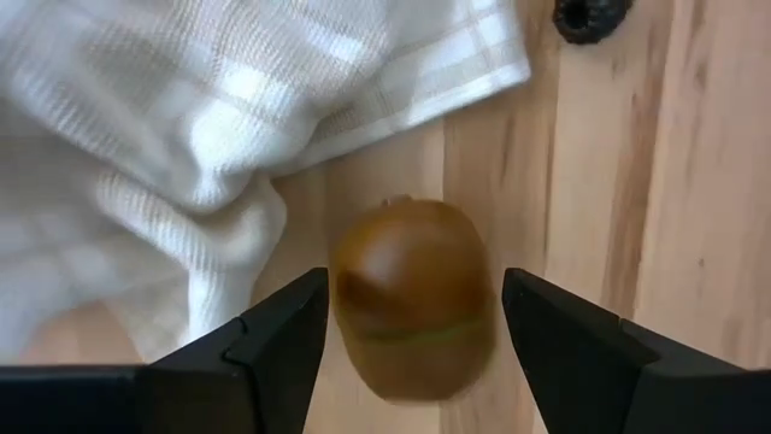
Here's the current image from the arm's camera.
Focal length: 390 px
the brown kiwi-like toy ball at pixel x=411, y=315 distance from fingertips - 0.013 m
